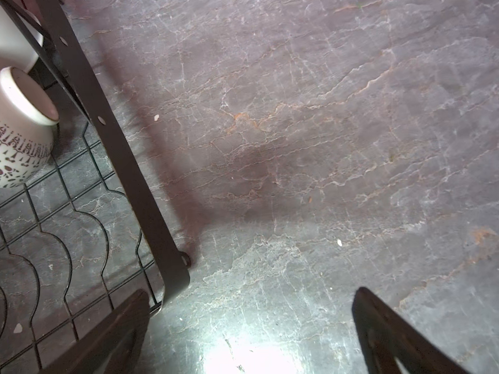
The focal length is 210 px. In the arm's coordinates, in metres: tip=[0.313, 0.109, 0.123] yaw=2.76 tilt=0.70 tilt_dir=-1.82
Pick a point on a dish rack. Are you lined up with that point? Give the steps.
Dish rack: at (55, 255)
Going straight down, the gripper lands at: (259, 265)
Error right in the image ≈ -0.210 m
Error up in the image ≈ 0.008 m
Image right, in the arm's axes = (cos(yaw), sin(yaw)) = (cos(2.76), sin(2.76)) = (-0.928, 0.372)
Image up, in the arm's axes = (-sin(yaw), cos(yaw)) = (-0.372, -0.928)
Move = error right × image right + error up × image up = -0.210 × (-0.928, 0.372) + 0.008 × (-0.372, -0.928) = (0.192, -0.086) m
Goal = tip + move = (0.313, 0.109) + (0.192, -0.086) = (0.505, 0.023) m
Length of the move = √(0.192² + (-0.086)²) = 0.210 m
Lined up (within 0.02 m)? 0.210 ≥ 0.02, so no
